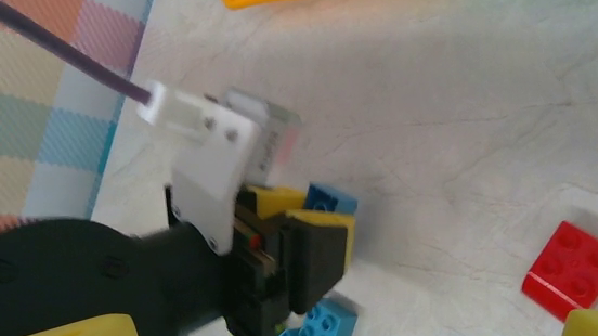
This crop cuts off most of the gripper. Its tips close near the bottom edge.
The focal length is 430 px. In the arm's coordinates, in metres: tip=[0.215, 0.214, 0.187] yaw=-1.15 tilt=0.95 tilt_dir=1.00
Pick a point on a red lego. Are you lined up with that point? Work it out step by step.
Red lego: at (574, 265)
Where the gripper would land, going straight down: (546, 311)
Error right in the picture ≈ 0.018 m
Error up in the picture ≈ 0.021 m
Picture right, in the arm's axes = (cos(yaw), sin(yaw)) = (cos(-1.15), sin(-1.15)) = (0.408, -0.913)
Picture up, in the arm's axes = (-sin(yaw), cos(yaw)) = (0.913, 0.408)
Move = error right × picture right + error up × picture up = 0.018 × (0.408, -0.913) + 0.021 × (0.913, 0.408) = (0.027, -0.008) m
Target = tip + move = (0.215, 0.214) + (0.027, -0.008) = (0.242, 0.206) m
Distance to move = √(0.027² + (-0.008)²) = 0.028 m
Lined up (within 0.02 m)? 0.028 ≥ 0.02, so no
